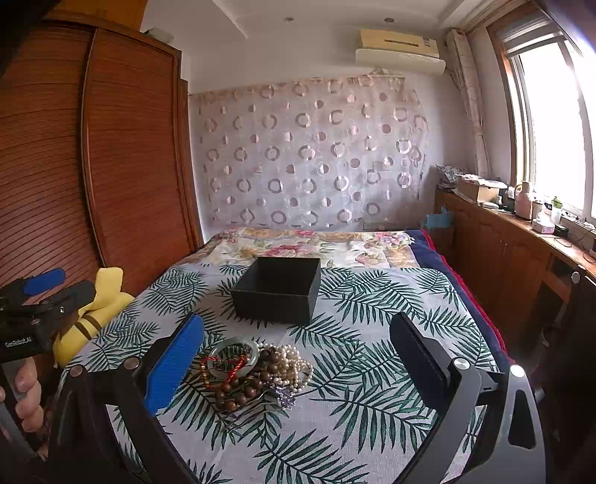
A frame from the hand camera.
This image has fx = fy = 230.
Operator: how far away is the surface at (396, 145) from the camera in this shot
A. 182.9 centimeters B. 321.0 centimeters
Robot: A.
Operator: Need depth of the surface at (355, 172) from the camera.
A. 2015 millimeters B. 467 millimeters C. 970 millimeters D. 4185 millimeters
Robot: A.
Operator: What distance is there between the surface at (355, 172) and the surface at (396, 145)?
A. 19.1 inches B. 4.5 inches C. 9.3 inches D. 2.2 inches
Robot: A.
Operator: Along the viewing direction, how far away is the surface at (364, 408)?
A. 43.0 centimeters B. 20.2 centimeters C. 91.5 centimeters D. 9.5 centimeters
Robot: B.
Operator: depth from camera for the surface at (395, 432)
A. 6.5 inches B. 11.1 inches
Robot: A.
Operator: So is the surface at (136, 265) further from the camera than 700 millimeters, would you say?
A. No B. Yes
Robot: B.
